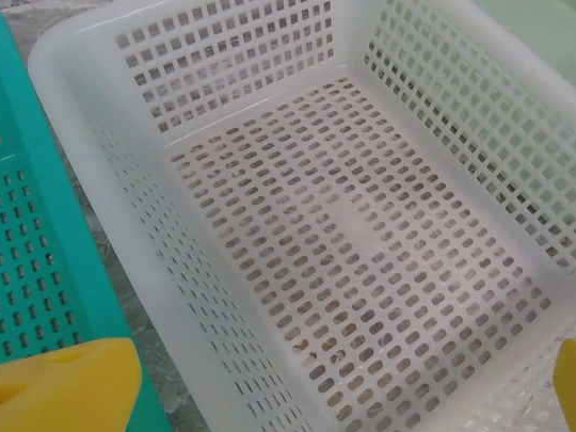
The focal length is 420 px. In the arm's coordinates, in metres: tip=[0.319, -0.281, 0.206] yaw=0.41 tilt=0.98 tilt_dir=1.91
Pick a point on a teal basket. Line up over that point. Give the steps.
Teal basket: at (56, 301)
Where the gripper would land: (314, 416)
Gap right in the picture ≈ -0.166 m
Gap up in the picture ≈ 0.064 m
Picture right, in the arm's axes = (cos(yaw), sin(yaw)) = (cos(0.41), sin(0.41)) = (0.917, 0.399)
Picture up, in the arm's axes = (-sin(yaw), cos(yaw)) = (-0.399, 0.917)
Move = gap right × picture right + gap up × picture up = -0.166 × (0.917, 0.399) + 0.064 × (-0.399, 0.917) = (-0.178, -0.008) m
Target = tip + move = (0.319, -0.281) + (-0.178, -0.008) = (0.141, -0.289) m
Length of the move = √((-0.178)² + (-0.008)²) = 0.178 m
Lined up already (within 0.02 m)? 0.178 ≥ 0.02, so no
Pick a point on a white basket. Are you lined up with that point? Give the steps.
White basket: at (364, 210)
Where the gripper would land: (314, 416)
Gap right in the picture ≈ 0.033 m
Gap up in the picture ≈ 0.139 m
Picture right, in the arm's axes = (cos(yaw), sin(yaw)) = (cos(0.41), sin(0.41)) = (0.917, 0.399)
Picture up, in the arm's axes = (-sin(yaw), cos(yaw)) = (-0.399, 0.917)
Move = gap right × picture right + gap up × picture up = 0.033 × (0.917, 0.399) + 0.139 × (-0.399, 0.917) = (-0.025, 0.141) m
Target = tip + move = (0.319, -0.281) + (-0.025, 0.141) = (0.294, -0.140) m
Length of the move = √((-0.025)² + 0.141²) = 0.143 m
Lined up (within 0.02 m)? 0.143 ≥ 0.02, so no
